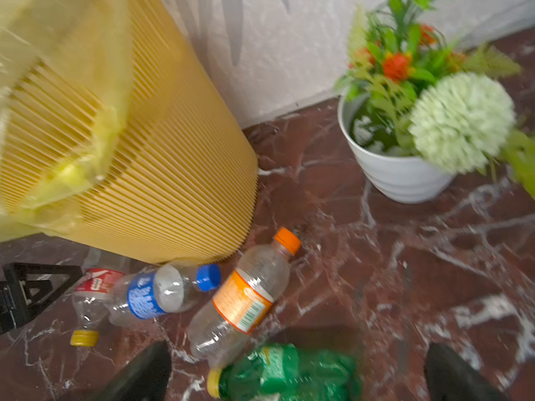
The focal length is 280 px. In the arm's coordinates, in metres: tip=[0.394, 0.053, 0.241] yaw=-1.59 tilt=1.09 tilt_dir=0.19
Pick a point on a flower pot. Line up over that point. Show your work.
Flower pot: pixel (395, 169)
Where the gripper would land: (377, 377)
Gap right in the picture ≈ 0.054 m
Gap up in the picture ≈ 0.145 m
Picture right, in the arm's axes = (cos(yaw), sin(yaw)) = (cos(-1.59), sin(-1.59)) = (-0.019, -1.000)
Picture up, in the arm's axes = (-sin(yaw), cos(yaw)) = (1.000, -0.019)
Move = gap right × picture right + gap up × picture up = 0.054 × (-0.019, -1.000) + 0.145 × (1.000, -0.019) = (0.144, -0.057) m
Target = tip + move = (0.394, 0.053) + (0.144, -0.057) = (0.538, -0.004) m
Distance to move = √(0.144² + (-0.057)²) = 0.155 m
Lined up before the move (within 0.02 m)? 0.155 ≥ 0.02, so no
